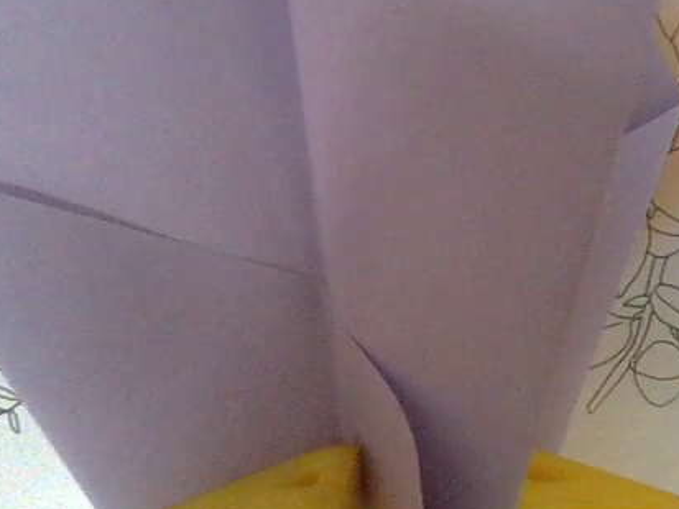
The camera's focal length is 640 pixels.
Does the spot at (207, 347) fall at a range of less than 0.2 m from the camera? Yes.
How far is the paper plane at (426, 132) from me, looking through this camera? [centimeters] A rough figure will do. 8 cm.
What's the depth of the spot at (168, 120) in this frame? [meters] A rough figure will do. 0.09 m.
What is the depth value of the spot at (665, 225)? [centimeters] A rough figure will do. 8 cm.
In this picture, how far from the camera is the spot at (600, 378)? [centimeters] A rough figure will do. 9 cm.
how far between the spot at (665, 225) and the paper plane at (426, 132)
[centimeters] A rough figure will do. 4 cm.
